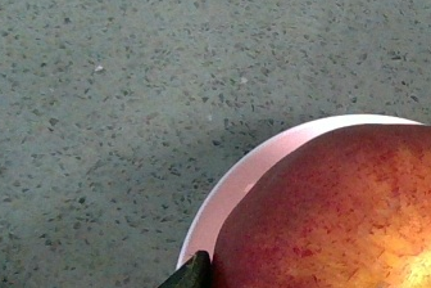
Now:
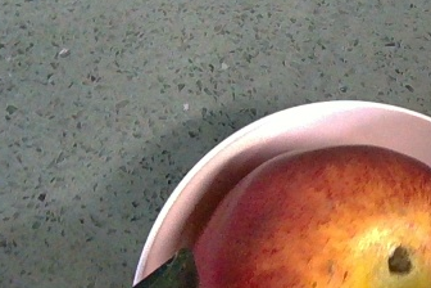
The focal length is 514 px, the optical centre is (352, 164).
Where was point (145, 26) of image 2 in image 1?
[171, 44]
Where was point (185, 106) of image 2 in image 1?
[209, 117]
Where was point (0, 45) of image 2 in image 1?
[42, 64]
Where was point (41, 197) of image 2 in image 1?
[81, 200]
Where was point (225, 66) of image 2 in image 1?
[244, 80]
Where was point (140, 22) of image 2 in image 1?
[167, 41]
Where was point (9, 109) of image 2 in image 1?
[51, 122]
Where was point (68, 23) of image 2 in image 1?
[102, 43]
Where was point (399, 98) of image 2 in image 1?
[405, 108]
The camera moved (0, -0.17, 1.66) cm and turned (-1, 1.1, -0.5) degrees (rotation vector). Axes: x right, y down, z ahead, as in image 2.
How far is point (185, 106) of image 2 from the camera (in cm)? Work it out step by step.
Same point in image 1: (209, 117)
Lens distortion: small
Without the rotation = (209, 117) rotated by (1, -1.1, 0.5) degrees = (199, 106)
Disparity in x = 199 - 185 = 14 px
Pixels from centre = 199 - 352 = -153 px
Depth = (focal length · move right - pixels from centre · move ahead) / disparity = (514 · 0 - (-153) · 1.66) / 14 = (0 - (-253.98)) / 14 = 253.98 / 14 = 18.1 cm
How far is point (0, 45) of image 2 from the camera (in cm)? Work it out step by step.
Same point in image 1: (42, 64)
Lens distortion: small
Without the rotation = (42, 64) rotated by (1, -1.1, 0.5) degrees = (28, 51)
Disparity in x = 28 - 0 = 28 px
Pixels from centre = 28 - 352 = -324 px
Depth = (focal length · move right - pixels from centre · move ahead) / disparity = (514 · 0 - (-324) · 1.66) / 28 = (0 - (-537.84)) / 28 = 537.84 / 28 = 19.2 cm
